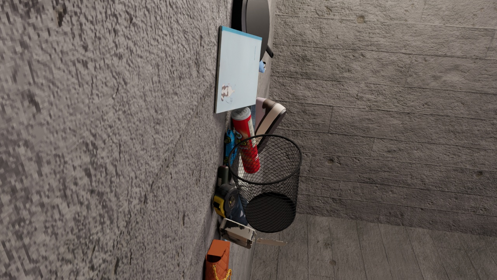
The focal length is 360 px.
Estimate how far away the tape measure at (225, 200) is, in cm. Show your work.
Edge pixels: (225, 183), (225, 217)
True span: about 8.2 cm
Apparent span = 217 - 183 = 34 px
Depth = focal length * true span / apparent span = 360 * 8.2 / 34 = 86.8 cm
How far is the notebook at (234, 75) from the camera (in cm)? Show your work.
Edge pixels: (228, 27), (222, 112)
True span: about 20.3 cm
Apparent span = sqrt((228 - 222)^2 + (112 - 27)^2) = 85 px
Depth = focal length * true span / apparent span = 360 * 20.3 / 85 = 86.0 cm
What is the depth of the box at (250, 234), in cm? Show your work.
Edge pixels: (221, 220), (284, 245)
True span: about 18.6 cm
Apparent span = sqrt((284 - 221)^2 + (245 - 220)^2) = 68 px
Depth = focal length * true span / apparent span = 360 * 18.6 / 68 = 98.5 cm
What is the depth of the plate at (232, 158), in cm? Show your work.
Edge pixels: (233, 130), (229, 181)
True span: about 16.0 cm
Apparent span = sqrt((233 - 229)^2 + (181 - 130)^2) = 51 px
Depth = focal length * true span / apparent span = 360 * 16.0 / 51 = 112.9 cm
